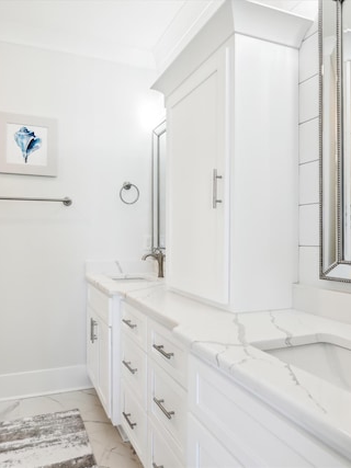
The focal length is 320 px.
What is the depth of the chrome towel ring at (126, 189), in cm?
249.6
